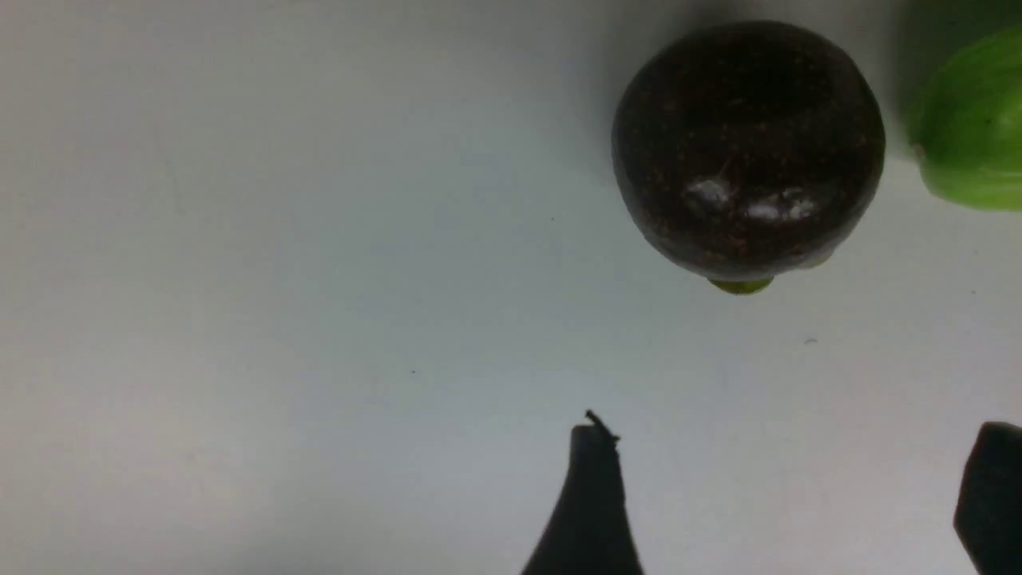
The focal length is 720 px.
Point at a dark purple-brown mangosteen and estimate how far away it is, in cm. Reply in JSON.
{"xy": [746, 151], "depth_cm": 16.2}
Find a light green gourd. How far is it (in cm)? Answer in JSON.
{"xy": [970, 127], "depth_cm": 18.3}
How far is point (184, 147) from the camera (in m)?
0.205
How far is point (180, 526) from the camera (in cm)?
23.4
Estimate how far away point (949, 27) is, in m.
0.208
